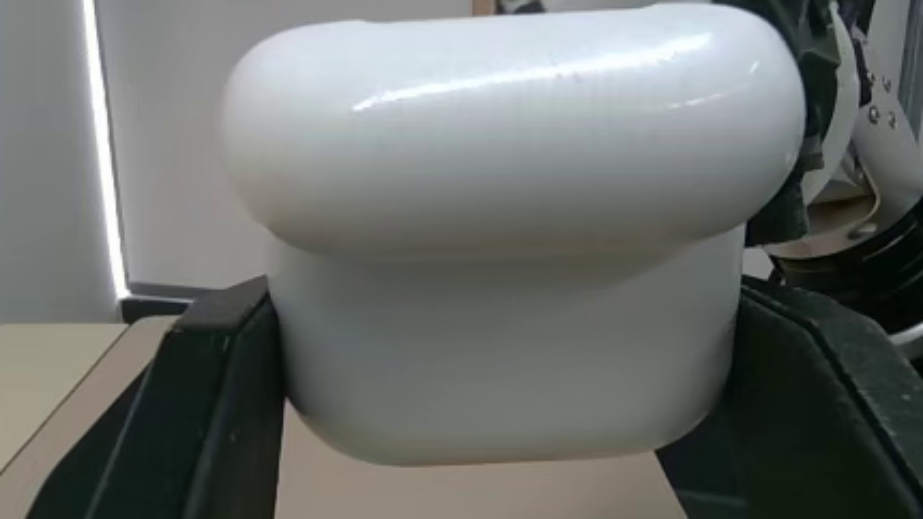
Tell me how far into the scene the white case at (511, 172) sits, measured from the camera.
2.8in
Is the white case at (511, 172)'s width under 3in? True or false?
true
